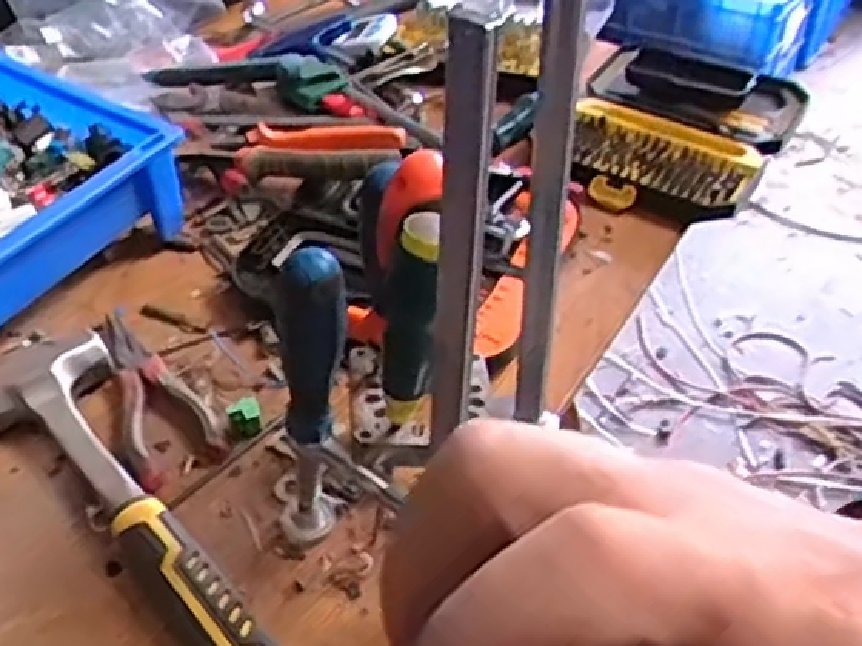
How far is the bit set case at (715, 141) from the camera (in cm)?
79.4
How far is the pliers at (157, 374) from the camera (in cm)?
58.8
